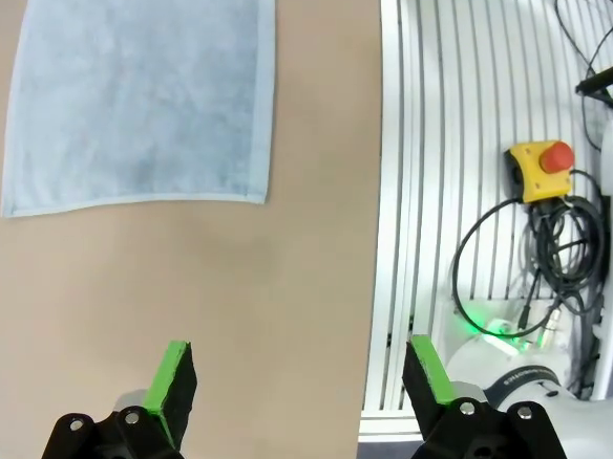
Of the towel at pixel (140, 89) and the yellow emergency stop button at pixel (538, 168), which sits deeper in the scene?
yellow emergency stop button
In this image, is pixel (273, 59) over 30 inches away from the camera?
no
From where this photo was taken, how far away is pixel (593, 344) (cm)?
49.6
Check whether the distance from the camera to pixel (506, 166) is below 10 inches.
no
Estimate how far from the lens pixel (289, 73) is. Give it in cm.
36.3
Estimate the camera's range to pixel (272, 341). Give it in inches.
14.9
